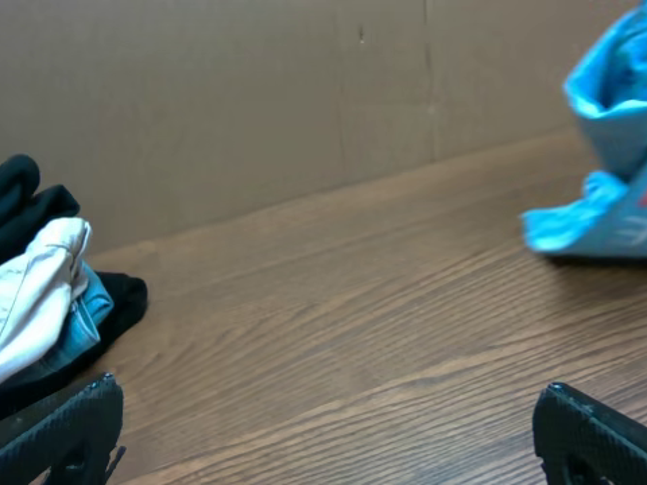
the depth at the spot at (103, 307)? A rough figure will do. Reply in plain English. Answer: Depth: 39 cm.
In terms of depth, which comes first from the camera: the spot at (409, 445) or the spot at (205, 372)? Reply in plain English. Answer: I'd say the spot at (409, 445).
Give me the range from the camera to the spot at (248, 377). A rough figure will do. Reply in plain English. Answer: 35 cm.
